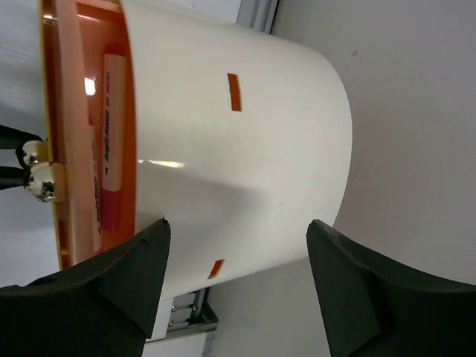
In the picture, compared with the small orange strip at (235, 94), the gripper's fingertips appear lower.
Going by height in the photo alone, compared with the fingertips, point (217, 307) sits lower.
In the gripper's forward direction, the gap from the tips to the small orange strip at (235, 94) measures 6.1 cm.
